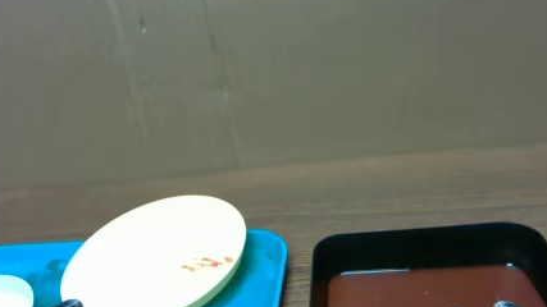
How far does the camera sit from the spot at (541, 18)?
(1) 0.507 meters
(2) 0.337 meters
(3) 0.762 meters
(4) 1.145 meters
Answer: 1
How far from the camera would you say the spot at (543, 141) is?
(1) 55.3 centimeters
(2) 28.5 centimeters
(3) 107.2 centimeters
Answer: 1
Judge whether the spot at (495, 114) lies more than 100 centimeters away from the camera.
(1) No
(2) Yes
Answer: 1
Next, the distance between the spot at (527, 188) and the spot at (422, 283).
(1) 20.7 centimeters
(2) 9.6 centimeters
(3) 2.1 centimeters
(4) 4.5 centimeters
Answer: 1
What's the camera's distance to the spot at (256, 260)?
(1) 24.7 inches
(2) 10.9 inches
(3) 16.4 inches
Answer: 3
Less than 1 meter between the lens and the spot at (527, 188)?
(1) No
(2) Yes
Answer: 2
